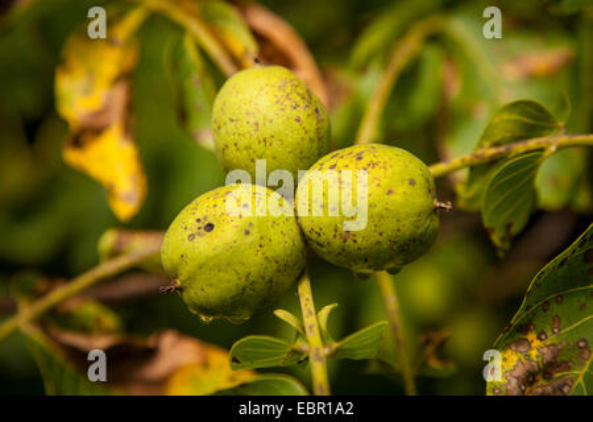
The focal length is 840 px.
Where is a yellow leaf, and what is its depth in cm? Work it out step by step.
Position in the image: (103, 111)
Endpoints: (95, 40), (121, 219)
Size in the image = sqrt((121 - 95)^2 + (219 - 40)^2) = 181 px
Real size ≈ 7.6 cm
Depth = focal length * real size / size in the image = 840 * 7.6 / 181 = 35.3 cm
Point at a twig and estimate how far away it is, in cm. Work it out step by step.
Position in the image: (393, 75)
Endpoints: (356, 143), (431, 16)
Size in the image = sqrt((431 - 356)^2 + (143 - 16)^2) = 147 px
Real size ≈ 6.1 cm
Depth = focal length * real size / size in the image = 840 * 6.1 / 147 = 34.9 cm
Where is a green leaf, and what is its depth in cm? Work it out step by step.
Position in the image: (194, 90)
Endpoints: (185, 36), (204, 147)
Size in the image = sqrt((204 - 185)^2 + (147 - 36)^2) = 113 px
Real size ≈ 4.4 cm
Depth = focal length * real size / size in the image = 840 * 4.4 / 113 = 32.7 cm
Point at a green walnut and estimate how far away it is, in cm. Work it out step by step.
Position in the image: (233, 251)
Endpoints: (173, 289), (293, 214)
Size in the image = sqrt((293 - 173)^2 + (289 - 214)^2) = 142 px
Real size ≈ 4.2 cm
Depth = focal length * real size / size in the image = 840 * 4.2 / 142 = 24.8 cm
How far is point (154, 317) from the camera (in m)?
0.418
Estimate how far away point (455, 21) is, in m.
0.373
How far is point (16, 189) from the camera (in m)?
0.445
